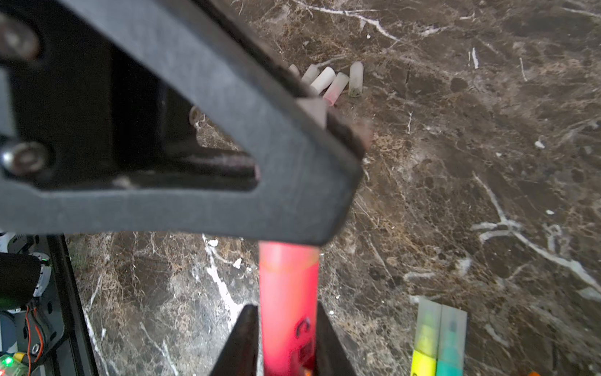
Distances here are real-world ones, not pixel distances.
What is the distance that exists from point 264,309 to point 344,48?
322 mm

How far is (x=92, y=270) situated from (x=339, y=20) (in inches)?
17.94

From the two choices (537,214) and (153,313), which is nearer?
(537,214)

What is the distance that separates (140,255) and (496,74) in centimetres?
43.7

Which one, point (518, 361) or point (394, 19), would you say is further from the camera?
point (394, 19)

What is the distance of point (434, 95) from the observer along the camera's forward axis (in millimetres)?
266

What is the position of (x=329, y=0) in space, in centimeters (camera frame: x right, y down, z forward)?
(4.1, -25.7, 35.1)

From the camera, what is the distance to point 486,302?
20.3cm

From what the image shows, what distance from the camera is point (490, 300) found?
0.664 ft

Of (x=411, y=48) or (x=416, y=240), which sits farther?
(x=411, y=48)

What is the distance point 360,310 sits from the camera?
219 mm

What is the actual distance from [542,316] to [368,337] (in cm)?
12.3

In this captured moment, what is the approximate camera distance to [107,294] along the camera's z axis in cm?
28.4

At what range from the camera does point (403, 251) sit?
0.226 metres

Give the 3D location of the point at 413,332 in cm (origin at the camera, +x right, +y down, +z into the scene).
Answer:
(8.8, 10.6, 20.7)

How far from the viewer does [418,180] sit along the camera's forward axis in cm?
24.2

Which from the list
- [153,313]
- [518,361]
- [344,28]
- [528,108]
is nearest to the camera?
[518,361]

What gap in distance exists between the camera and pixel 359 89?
0.284m

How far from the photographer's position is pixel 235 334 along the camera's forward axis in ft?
0.248

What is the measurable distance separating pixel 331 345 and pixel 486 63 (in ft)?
1.020

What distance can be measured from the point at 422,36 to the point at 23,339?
1.932 ft

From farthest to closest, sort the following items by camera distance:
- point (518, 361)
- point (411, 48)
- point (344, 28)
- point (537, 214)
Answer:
point (344, 28), point (411, 48), point (537, 214), point (518, 361)

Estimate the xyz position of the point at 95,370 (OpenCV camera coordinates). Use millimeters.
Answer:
(-227, 187, 257)
